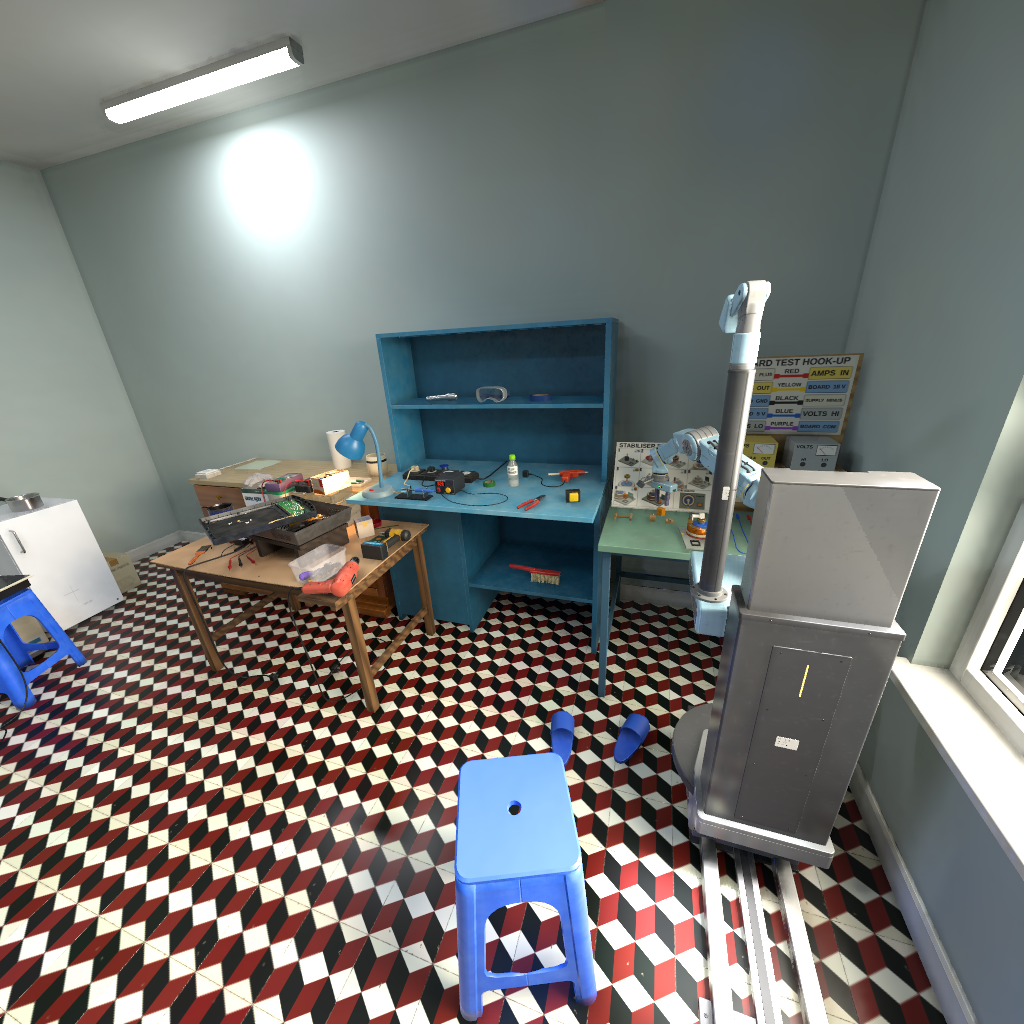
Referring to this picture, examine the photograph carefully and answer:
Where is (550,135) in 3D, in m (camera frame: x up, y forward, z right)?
(1.648, 1.831, 0.168)

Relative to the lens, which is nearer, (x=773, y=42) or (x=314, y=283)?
(x=773, y=42)

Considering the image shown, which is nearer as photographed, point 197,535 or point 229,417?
point 229,417

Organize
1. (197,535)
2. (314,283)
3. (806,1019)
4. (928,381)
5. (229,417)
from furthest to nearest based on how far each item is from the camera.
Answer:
(197,535)
(229,417)
(314,283)
(928,381)
(806,1019)

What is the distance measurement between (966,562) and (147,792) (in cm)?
275.0

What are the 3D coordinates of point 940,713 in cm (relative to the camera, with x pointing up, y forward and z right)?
(-50.6, 105.1, 107.6)

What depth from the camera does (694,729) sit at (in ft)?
4.658

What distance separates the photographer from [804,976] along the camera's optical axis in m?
1.014

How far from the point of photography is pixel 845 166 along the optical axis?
158.4 cm

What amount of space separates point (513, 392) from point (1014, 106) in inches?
69.66

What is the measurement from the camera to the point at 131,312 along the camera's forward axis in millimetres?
2957

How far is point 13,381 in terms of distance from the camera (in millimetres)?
2703

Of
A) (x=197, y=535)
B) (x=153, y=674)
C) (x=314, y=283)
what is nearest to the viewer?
(x=153, y=674)

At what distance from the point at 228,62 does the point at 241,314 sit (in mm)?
1210

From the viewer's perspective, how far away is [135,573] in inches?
118.82

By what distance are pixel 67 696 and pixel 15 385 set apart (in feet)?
6.945

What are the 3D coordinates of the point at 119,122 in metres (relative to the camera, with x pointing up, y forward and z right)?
(1.983, 2.130, -1.999)

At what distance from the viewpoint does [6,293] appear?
8.683ft

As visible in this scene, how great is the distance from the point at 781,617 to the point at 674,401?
1.439 metres

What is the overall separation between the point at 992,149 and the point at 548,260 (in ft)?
4.737

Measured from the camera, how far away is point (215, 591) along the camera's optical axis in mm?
2908

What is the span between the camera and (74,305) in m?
2.956
